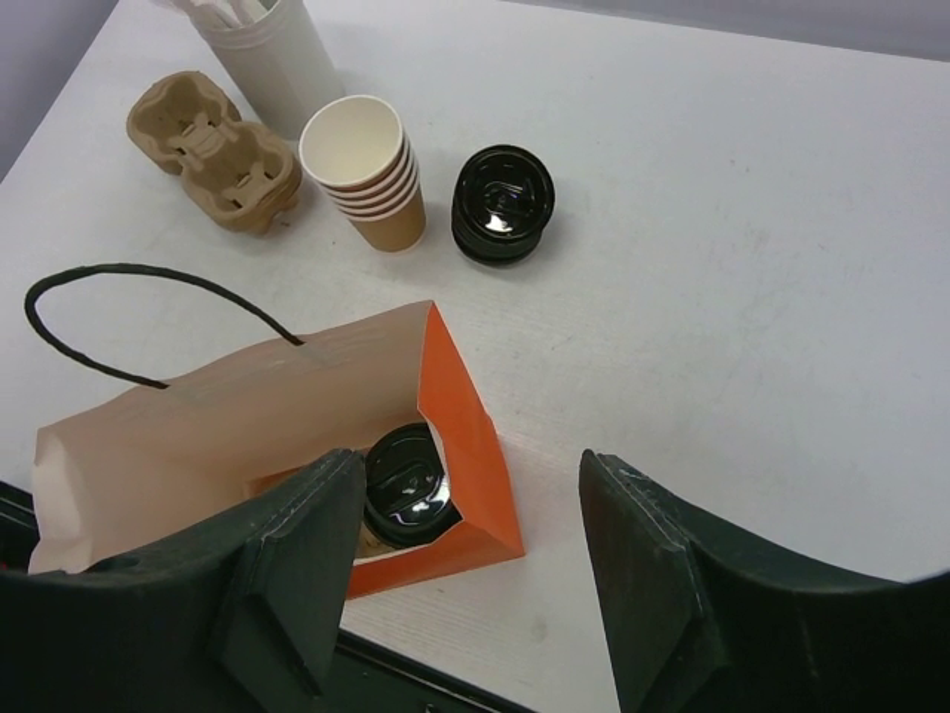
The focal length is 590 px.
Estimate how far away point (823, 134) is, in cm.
56.3
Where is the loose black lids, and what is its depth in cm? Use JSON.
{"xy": [503, 204], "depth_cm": 52.3}
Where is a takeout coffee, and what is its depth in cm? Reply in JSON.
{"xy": [405, 483], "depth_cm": 38.7}
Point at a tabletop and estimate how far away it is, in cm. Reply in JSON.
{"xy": [772, 297], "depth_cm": 52.1}
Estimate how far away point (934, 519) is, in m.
0.45
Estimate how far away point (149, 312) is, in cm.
60.7
